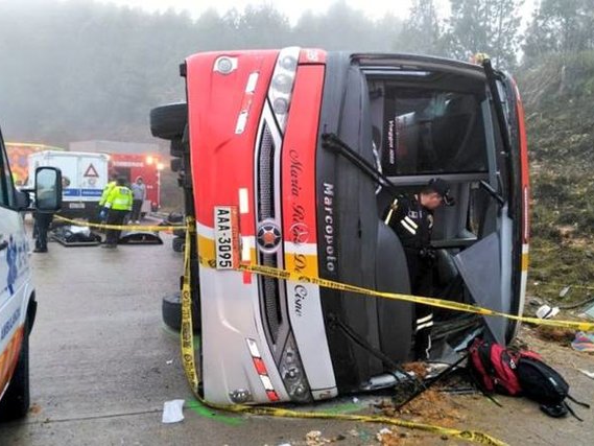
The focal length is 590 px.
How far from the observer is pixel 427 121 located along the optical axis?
4.88m

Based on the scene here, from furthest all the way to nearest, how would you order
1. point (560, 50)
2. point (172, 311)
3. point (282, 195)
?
point (560, 50) > point (172, 311) > point (282, 195)

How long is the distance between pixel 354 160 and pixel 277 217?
1.82ft

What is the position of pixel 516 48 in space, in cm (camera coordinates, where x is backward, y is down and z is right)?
(-3218, -964, 1212)

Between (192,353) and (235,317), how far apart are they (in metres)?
0.74

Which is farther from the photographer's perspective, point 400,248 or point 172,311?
point 172,311

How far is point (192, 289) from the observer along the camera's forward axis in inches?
162

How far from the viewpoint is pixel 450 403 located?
12.0 ft

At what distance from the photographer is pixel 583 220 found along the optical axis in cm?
952

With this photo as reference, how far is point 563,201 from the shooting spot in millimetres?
10784

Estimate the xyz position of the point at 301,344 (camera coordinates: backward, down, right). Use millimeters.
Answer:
(-3395, 701, 24)

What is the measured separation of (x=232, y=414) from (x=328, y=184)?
1501 millimetres

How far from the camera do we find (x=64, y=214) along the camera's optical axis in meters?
17.2

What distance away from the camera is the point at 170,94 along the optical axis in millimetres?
64584

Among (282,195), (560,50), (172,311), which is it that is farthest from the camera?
(560,50)

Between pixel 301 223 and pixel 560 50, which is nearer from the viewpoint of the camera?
pixel 301 223

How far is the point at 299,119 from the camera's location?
3.31 m

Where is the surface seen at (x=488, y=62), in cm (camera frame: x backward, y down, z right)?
(-376, -104, 123)

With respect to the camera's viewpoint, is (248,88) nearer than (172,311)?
Yes

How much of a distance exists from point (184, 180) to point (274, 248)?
1012mm

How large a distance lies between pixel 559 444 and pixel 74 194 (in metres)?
16.4

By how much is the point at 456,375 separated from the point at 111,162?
17.9m

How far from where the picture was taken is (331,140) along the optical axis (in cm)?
331
